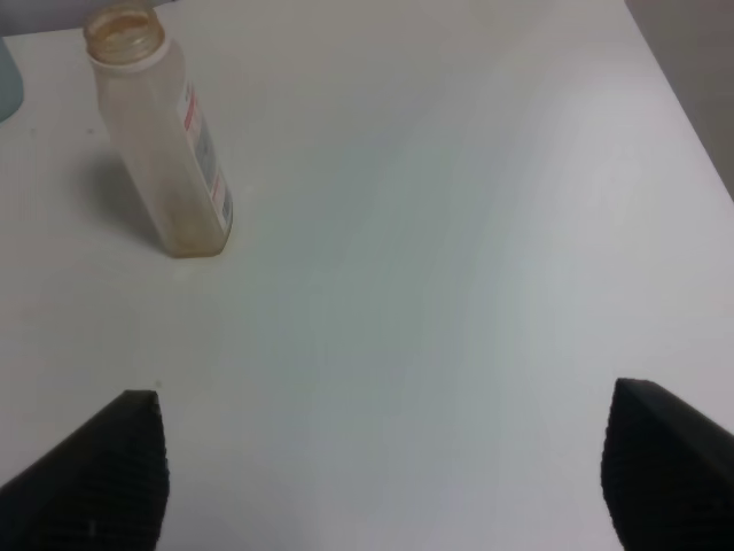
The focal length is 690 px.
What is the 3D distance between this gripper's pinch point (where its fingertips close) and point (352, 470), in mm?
217

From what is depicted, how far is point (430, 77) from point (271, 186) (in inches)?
5.94

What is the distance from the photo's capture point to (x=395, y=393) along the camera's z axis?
13.85 inches

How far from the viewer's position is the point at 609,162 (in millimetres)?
443

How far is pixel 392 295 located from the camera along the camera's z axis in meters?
0.389

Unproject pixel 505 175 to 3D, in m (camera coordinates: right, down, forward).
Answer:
(0.090, -0.067, 0.441)

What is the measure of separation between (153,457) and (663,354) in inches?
12.15

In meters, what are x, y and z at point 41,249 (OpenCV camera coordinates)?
(-0.196, -0.018, 0.424)

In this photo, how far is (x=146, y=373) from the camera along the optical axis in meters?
0.367

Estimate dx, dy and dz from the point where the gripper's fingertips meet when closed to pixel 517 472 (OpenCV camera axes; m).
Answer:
(0.067, 0.059, 0.204)

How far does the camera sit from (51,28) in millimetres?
594

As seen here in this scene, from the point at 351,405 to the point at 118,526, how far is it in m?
0.254

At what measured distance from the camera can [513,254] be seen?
402 millimetres

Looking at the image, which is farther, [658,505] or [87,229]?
[87,229]

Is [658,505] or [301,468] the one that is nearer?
[658,505]

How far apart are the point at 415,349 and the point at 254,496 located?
0.361ft

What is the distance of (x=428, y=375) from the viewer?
1.170 ft

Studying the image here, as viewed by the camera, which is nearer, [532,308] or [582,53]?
[532,308]

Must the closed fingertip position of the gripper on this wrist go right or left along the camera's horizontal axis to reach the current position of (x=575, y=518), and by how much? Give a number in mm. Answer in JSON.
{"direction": "right", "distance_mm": 89}

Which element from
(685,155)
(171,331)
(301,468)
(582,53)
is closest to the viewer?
(301,468)

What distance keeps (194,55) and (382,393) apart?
327mm

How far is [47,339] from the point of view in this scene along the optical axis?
0.384 meters

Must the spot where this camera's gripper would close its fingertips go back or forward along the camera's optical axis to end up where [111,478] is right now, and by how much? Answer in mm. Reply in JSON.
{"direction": "back", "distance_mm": 25}

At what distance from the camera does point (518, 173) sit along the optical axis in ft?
1.446

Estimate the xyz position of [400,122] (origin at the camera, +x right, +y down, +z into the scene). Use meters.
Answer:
(0.025, -0.109, 0.477)

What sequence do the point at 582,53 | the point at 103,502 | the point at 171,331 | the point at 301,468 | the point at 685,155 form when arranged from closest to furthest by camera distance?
the point at 103,502 → the point at 301,468 → the point at 171,331 → the point at 685,155 → the point at 582,53

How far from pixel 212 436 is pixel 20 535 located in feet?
0.904
